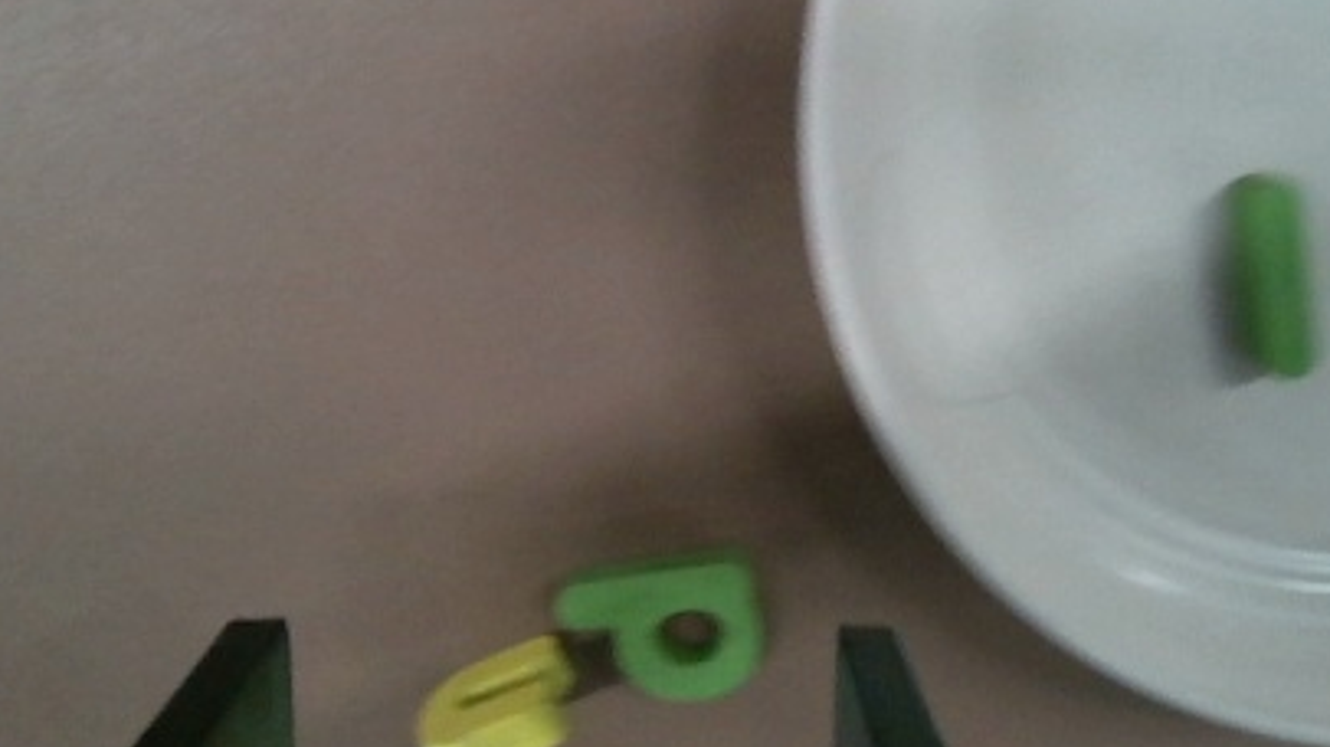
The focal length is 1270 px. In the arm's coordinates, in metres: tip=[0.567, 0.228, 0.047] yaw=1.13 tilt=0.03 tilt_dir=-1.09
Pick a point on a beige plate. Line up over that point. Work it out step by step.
Beige plate: pixel (1040, 512)
Where the gripper would land: (593, 532)
Error right in the image ≈ 0.070 m
Error up in the image ≈ 0.010 m
Image right, in the arm's axes = (cos(yaw), sin(yaw)) = (cos(1.13), sin(1.13)) = (0.427, 0.904)
Image up, in the arm's axes = (-sin(yaw), cos(yaw)) = (-0.904, 0.427)
Move = error right × image right + error up × image up = 0.070 × (0.427, 0.904) + 0.010 × (-0.904, 0.427) = (0.021, 0.068) m
Goal = tip + move = (0.567, 0.228) + (0.021, 0.068) = (0.588, 0.296) m
Length of the move = √(0.021² + 0.068²) = 0.071 m
Lined up to begin with (within 0.02 m)? 0.071 ≥ 0.02, so no
